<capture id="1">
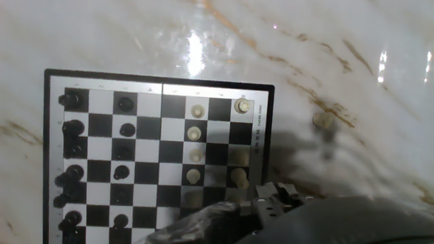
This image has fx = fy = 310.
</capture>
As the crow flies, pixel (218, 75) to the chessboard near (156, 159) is 105 millimeters.
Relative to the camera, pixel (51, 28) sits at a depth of 299 millimeters.
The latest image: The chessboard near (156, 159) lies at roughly 302 millimeters from the camera.
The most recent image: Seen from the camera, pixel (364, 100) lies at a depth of 324 millimeters.
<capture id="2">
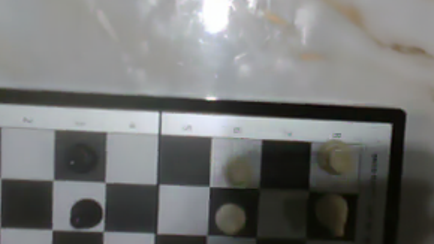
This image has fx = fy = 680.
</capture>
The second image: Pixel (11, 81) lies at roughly 315 millimeters from the camera.
